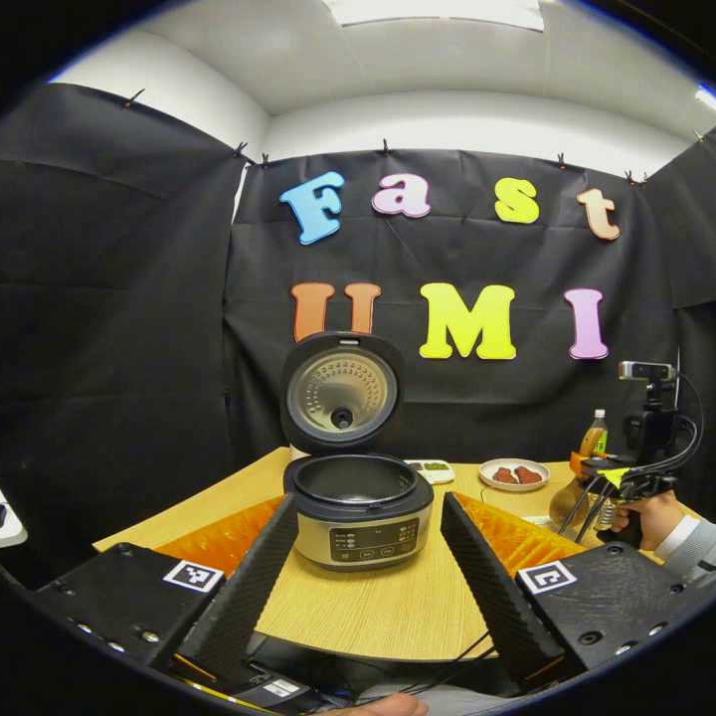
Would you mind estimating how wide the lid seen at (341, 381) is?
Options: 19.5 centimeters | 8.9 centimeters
19.5 centimeters
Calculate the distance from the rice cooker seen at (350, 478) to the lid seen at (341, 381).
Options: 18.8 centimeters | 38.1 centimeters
18.8 centimeters
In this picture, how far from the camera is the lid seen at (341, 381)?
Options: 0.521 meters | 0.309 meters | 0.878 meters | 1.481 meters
0.521 meters
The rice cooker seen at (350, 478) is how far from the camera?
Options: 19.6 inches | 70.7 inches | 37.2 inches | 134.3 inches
19.6 inches
